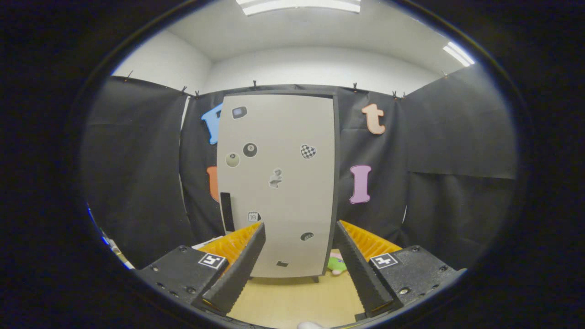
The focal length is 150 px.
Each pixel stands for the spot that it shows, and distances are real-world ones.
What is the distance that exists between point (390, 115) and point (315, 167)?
38.26 inches

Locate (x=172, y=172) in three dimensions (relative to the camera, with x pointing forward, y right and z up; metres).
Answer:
(0.780, -0.869, -0.012)

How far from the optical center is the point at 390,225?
3.196 feet

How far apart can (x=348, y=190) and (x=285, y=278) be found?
0.746 meters

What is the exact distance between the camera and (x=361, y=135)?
94.5 centimetres

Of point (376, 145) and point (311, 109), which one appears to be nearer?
point (311, 109)

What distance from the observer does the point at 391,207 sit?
3.165 ft

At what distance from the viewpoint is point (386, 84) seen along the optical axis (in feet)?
3.069

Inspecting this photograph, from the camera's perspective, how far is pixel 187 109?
0.859 metres

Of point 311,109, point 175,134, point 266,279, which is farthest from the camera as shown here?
point 175,134

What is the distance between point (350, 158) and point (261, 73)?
3.608ft

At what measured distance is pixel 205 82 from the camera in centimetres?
99.0

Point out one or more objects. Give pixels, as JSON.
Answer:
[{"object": "floor", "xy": [292, 297]}, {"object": "shoe cabinet", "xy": [279, 183]}, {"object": "dark handle", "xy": [226, 211]}]

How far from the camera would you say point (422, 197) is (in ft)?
2.556

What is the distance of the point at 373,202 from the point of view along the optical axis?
97.6 cm

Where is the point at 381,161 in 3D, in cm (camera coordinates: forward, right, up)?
(95.5, 60.8, 7.0)

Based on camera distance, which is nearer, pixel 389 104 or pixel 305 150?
pixel 305 150

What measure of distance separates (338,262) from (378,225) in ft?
1.854
